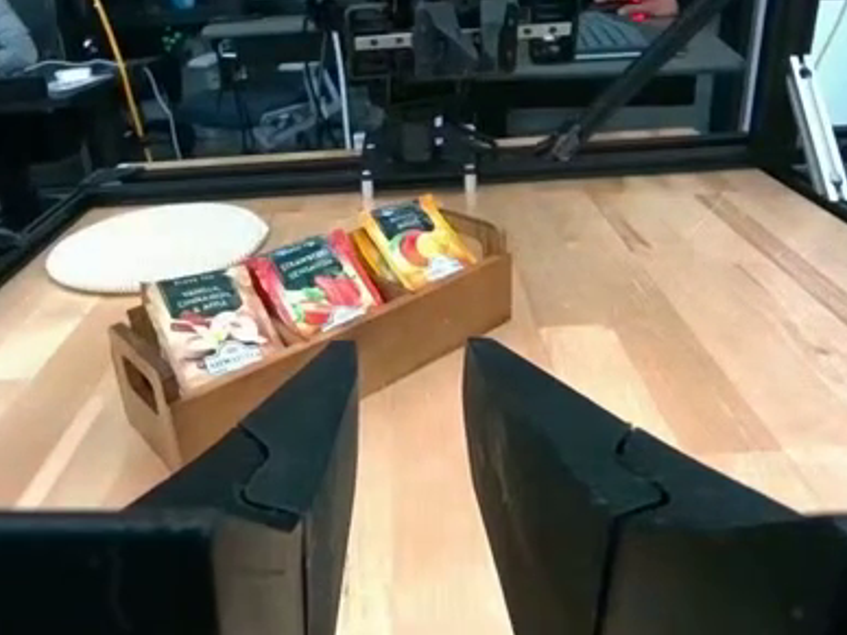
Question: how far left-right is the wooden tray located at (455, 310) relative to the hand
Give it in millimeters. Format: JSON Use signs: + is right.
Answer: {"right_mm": 53}

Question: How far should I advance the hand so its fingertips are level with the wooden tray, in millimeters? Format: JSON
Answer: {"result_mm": 306}

